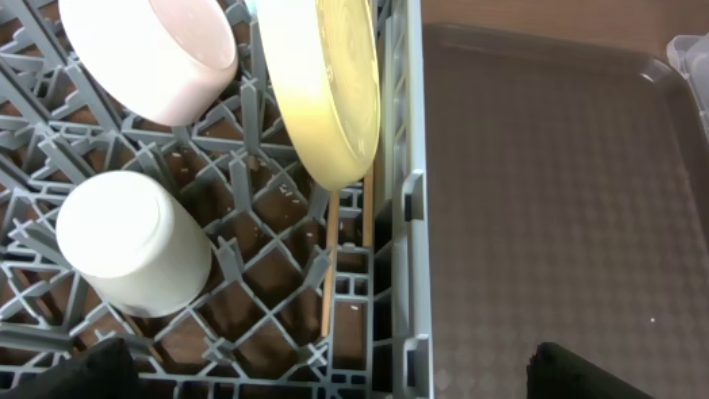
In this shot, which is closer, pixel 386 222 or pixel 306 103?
pixel 306 103

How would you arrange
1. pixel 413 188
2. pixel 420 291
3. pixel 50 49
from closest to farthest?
pixel 420 291
pixel 413 188
pixel 50 49

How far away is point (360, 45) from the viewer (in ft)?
1.029

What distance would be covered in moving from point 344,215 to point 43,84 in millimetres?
266

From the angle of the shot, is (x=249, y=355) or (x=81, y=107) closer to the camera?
(x=249, y=355)

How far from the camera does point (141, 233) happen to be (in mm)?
218

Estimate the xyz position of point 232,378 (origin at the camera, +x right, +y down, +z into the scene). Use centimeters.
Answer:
(-8.3, 12.1, 29.0)

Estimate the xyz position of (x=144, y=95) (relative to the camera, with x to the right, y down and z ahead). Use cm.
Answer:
(-13.2, -6.5, 27.0)

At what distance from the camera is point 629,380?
344 millimetres

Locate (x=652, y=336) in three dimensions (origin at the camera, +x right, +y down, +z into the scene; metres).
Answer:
(0.240, 0.110, 0.362)

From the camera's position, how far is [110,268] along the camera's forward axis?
8.28 inches

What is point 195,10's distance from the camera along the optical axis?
29.6 centimetres

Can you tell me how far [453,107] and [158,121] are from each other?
0.844 feet

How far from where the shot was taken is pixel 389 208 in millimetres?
316

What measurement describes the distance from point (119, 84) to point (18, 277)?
6.08 inches

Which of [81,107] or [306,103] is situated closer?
[306,103]

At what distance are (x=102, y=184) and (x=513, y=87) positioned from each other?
1.214 feet

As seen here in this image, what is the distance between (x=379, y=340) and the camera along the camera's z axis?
30.7 cm

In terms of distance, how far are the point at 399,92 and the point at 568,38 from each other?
26.5 cm

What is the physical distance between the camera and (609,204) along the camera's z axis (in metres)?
0.403

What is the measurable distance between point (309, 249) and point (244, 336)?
0.262 feet

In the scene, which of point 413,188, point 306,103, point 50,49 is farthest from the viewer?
point 50,49

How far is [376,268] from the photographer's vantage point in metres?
0.332
